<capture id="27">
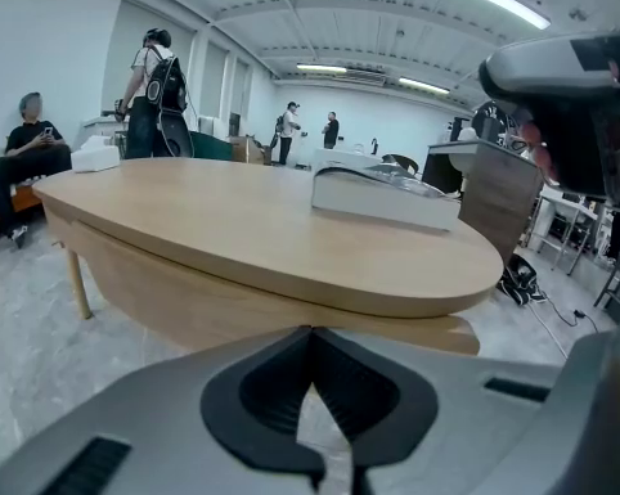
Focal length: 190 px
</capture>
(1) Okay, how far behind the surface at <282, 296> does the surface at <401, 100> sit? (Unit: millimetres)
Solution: 3786 mm
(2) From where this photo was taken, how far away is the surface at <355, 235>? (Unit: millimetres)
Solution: 159 mm
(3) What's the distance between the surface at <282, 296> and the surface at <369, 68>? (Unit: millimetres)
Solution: 5459 mm
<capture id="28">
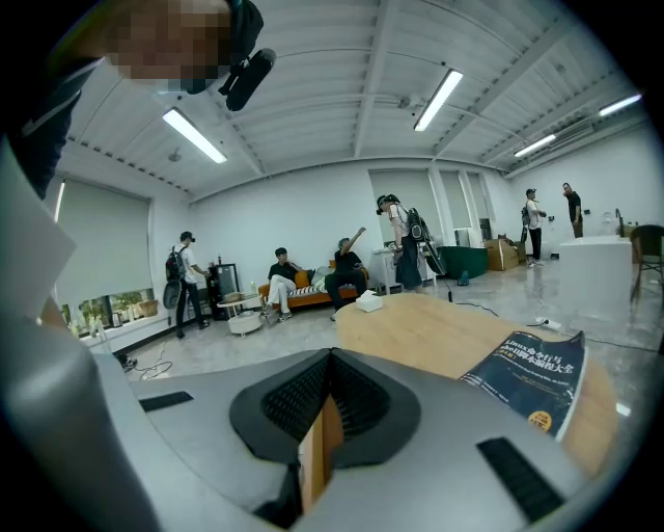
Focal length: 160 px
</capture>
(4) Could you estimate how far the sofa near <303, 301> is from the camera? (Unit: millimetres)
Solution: 2269 mm
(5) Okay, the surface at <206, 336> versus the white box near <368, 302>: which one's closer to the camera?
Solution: the white box near <368, 302>
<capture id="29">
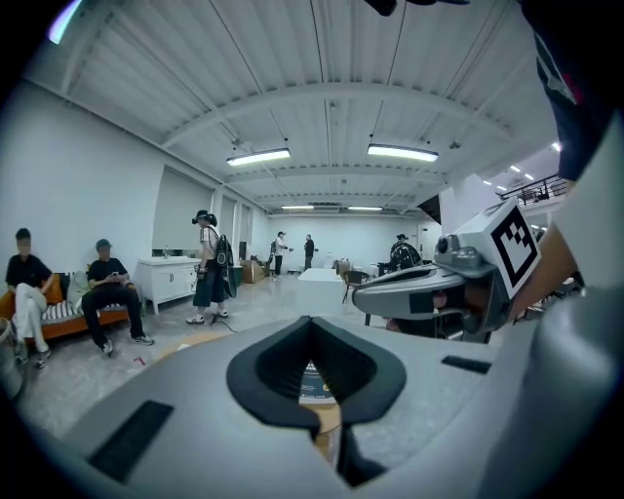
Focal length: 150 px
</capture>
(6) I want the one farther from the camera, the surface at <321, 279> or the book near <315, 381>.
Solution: the surface at <321, 279>
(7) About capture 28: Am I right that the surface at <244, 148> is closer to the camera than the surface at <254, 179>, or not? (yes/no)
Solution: yes
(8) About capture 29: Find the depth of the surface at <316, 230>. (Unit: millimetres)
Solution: 4926 mm
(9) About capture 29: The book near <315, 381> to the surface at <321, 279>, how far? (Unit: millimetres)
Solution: 1953 mm
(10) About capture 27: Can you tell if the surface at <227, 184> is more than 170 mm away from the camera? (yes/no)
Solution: yes
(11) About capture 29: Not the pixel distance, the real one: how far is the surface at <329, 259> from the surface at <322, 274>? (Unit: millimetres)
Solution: 2026 mm
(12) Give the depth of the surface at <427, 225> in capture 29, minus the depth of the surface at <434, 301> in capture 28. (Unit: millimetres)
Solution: 3906 mm
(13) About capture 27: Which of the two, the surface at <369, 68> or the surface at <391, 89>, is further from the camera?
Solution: the surface at <391, 89>
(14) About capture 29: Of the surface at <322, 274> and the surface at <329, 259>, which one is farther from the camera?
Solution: the surface at <329, 259>
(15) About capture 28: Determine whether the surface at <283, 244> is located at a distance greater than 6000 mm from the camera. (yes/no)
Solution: no
